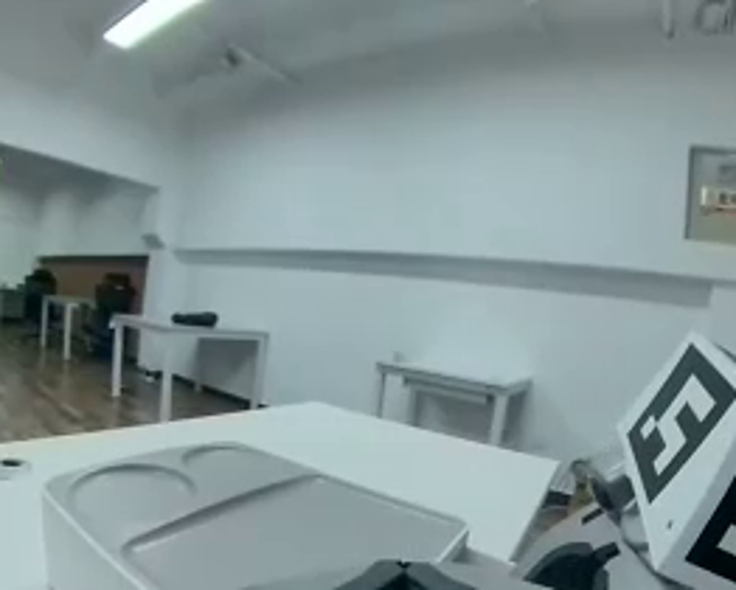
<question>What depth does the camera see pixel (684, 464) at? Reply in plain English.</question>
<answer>Along the camera's viewing axis, pixel (684, 464) is 0.11 metres out.</answer>
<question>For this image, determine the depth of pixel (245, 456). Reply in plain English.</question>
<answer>The camera is separated from pixel (245, 456) by 0.36 metres.</answer>
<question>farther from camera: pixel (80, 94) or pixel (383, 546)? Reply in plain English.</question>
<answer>In terms of distance to the camera, between pixel (80, 94) and pixel (383, 546) the larger belongs to pixel (80, 94).</answer>
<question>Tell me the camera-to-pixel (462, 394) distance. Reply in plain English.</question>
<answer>The distance from the camera to pixel (462, 394) is 2.19 metres.</answer>
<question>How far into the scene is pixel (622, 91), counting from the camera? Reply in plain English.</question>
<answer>Measured from the camera, pixel (622, 91) is 2.22 metres away.</answer>
